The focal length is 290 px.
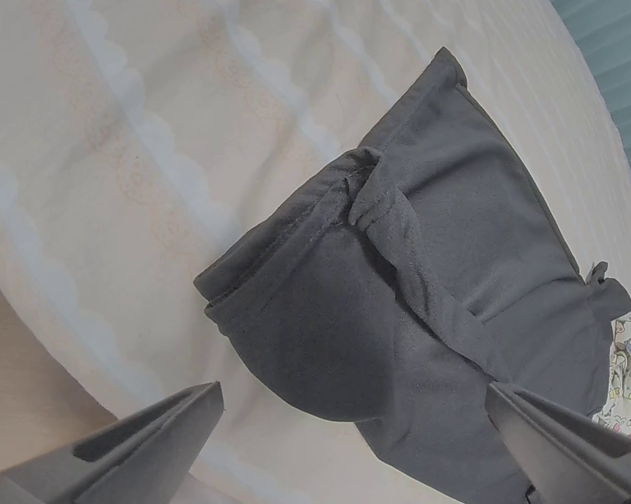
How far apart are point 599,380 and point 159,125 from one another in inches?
25.25

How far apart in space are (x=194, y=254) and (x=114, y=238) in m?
0.04

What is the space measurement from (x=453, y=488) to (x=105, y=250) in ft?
0.91

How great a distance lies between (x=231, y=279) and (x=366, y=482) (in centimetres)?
15.0

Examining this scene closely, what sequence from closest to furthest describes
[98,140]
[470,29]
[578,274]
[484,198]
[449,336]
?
[98,140], [449,336], [484,198], [470,29], [578,274]

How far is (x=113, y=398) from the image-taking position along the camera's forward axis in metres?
0.11

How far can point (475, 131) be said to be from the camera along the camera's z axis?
0.698 feet

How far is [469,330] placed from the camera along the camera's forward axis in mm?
169

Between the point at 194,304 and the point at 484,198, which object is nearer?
the point at 194,304

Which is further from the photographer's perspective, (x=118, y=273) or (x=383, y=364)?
(x=383, y=364)

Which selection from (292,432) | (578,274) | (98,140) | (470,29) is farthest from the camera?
(578,274)

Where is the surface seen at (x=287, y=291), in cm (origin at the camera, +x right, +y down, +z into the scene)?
(-1.3, 1.8, 13.3)

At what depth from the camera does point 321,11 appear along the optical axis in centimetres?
17.3

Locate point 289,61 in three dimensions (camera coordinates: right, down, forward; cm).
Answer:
(-1.9, -11.7, 15.9)

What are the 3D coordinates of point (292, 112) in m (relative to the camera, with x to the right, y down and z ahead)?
(-0.015, -0.080, 0.157)

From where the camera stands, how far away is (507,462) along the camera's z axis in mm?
199

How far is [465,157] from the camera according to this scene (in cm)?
19.9

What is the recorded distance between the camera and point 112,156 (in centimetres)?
11.7

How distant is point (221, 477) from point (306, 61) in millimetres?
243

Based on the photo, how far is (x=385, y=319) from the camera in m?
0.15

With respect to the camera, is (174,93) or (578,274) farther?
(578,274)

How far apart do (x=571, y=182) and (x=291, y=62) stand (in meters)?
0.45

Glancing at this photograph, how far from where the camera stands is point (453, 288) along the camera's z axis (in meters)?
0.18
